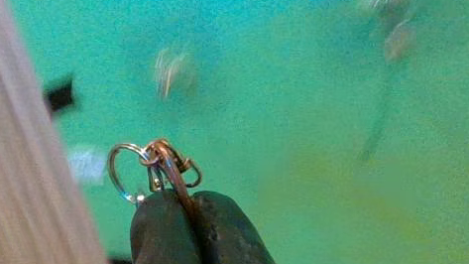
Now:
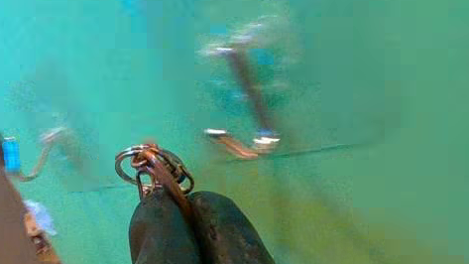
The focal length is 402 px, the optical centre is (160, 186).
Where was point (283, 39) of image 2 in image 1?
out of view
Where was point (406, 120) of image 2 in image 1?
out of view
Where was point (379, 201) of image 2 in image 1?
out of view
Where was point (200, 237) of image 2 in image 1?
on the gripper
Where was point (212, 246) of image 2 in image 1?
on the gripper
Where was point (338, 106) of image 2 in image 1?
out of view
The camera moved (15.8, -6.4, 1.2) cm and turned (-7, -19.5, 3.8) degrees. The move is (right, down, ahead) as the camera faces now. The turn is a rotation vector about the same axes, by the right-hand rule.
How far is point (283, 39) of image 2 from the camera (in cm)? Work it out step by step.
Match in image 1: out of view, so can't triangulate
Depth ≈ 8.6 cm
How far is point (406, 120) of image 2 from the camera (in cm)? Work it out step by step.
Match in image 1: out of view, so can't triangulate
Depth ≈ 7.8 cm
